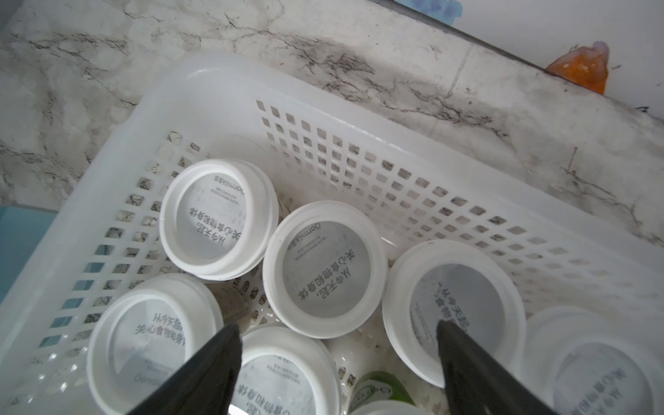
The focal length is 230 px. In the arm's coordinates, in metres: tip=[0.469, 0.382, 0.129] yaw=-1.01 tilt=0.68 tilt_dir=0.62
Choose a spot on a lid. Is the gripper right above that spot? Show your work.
Lid: pixel (323, 264)
Spot straight below the gripper: (337, 325)
Offset right in the image ~ -0.007 m
Offset up in the image ~ 0.027 m
Image right, in the arm's axes = (cos(yaw), sin(yaw)) = (cos(-1.01), sin(-1.01)) = (0.532, -0.847)
Image up, in the arm's axes = (-sin(yaw), cos(yaw)) = (0.847, 0.532)
Move = offset right * image right + offset up * image up = -0.007 * (0.532, -0.847) + 0.027 * (0.847, 0.532) = (0.019, 0.020) m
New position = tip + move = (0.469, 0.382) + (0.019, 0.020) = (0.488, 0.402) m
Length of the move = sqrt(0.019**2 + 0.020**2) = 0.028 m
Lined up (within 0.02 m)? 0.028 >= 0.02, so no
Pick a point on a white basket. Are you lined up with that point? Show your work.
White basket: pixel (328, 151)
Spot straight below the gripper: (337, 325)
Offset right in the image ~ -0.006 m
Offset up in the image ~ 0.091 m
Image right, in the arm's axes = (cos(yaw), sin(yaw)) = (cos(-1.01), sin(-1.01)) = (0.532, -0.847)
Image up, in the arm's axes = (-sin(yaw), cos(yaw)) = (0.847, 0.532)
Move = offset right * image right + offset up * image up = -0.006 * (0.532, -0.847) + 0.091 * (0.847, 0.532) = (0.074, 0.053) m
New position = tip + move = (0.469, 0.382) + (0.074, 0.053) = (0.543, 0.435) m
Length of the move = sqrt(0.074**2 + 0.053**2) = 0.091 m
Lined up (within 0.02 m)? 0.091 >= 0.02, so no
